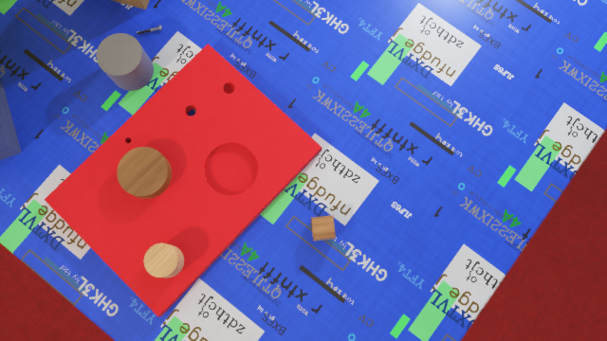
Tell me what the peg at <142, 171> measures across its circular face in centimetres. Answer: 4.6
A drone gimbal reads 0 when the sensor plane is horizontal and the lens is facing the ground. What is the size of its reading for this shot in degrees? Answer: 12
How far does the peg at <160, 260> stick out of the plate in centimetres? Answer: 2.6
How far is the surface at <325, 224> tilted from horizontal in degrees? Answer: 0
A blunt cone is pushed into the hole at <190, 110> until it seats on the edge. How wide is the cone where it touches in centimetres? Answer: 1.1
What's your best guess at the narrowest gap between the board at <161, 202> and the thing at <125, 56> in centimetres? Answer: 1.9
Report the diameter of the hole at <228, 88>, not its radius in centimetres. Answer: 1.2
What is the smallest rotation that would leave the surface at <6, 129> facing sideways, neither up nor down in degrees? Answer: 0
